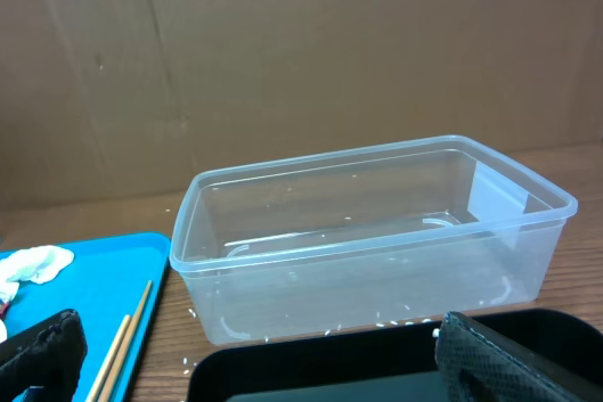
From the wrist camera view, is the wooden chopstick near <129, 335> on the gripper's left side?
yes
Measured only along the gripper's pointing direction, how far away from the fingertips is the wooden chopstick near <129, 335>? I need it in inches. Round it. Leave out the unit.
7
